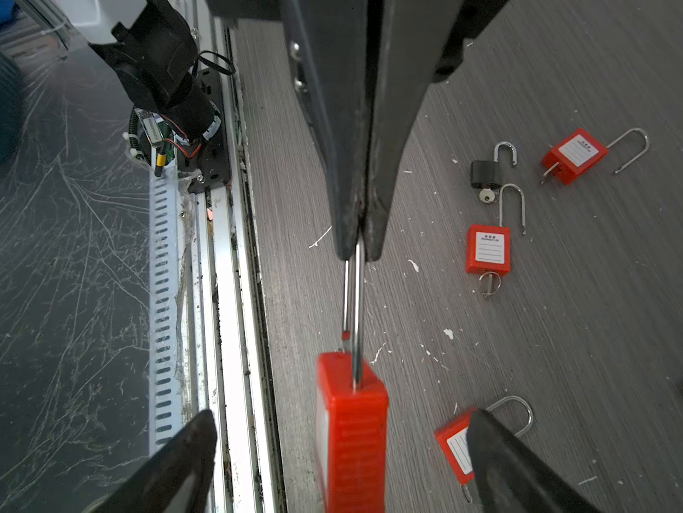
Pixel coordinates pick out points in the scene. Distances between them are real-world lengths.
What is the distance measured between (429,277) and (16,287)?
538 mm

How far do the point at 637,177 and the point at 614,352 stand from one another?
7.20 inches

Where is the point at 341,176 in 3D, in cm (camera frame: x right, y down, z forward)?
(0.0, -2.2, 8.5)

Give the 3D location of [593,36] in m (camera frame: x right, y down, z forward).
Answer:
(0.328, -0.268, 0.372)

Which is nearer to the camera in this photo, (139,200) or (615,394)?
(615,394)

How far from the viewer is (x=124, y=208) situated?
15.79 inches

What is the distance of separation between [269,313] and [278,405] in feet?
0.298

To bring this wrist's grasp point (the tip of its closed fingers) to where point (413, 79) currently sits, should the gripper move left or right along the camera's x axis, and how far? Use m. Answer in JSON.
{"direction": "right", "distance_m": 0.019}

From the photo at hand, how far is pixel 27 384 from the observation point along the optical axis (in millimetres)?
344

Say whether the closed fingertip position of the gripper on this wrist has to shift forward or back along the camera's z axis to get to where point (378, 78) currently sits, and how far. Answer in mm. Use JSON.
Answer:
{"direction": "back", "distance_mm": 17}

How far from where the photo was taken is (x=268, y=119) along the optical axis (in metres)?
0.417

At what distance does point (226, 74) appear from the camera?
439mm

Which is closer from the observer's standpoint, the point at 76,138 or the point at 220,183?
the point at 220,183

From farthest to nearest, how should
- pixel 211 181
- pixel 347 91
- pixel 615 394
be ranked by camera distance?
1. pixel 211 181
2. pixel 615 394
3. pixel 347 91

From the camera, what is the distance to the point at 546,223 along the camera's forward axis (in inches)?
12.28

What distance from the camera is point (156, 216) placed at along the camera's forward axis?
15.32 inches

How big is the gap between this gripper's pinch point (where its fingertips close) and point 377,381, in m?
0.017

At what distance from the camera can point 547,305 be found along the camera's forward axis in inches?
11.32

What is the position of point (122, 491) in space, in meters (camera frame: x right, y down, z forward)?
(-0.047, 0.048, 0.063)

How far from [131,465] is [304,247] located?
10.93 inches

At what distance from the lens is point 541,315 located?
0.286 meters

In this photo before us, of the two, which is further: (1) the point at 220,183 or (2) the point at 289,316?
(1) the point at 220,183

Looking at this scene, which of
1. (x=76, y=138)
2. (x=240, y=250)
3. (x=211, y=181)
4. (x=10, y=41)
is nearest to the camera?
(x=240, y=250)

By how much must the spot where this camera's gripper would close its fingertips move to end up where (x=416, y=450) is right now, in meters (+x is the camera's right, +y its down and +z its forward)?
(0.071, 0.119, 0.174)

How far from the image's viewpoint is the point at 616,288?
0.282 meters

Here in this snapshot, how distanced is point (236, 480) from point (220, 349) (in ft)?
0.404

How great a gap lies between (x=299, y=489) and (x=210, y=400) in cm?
12.5
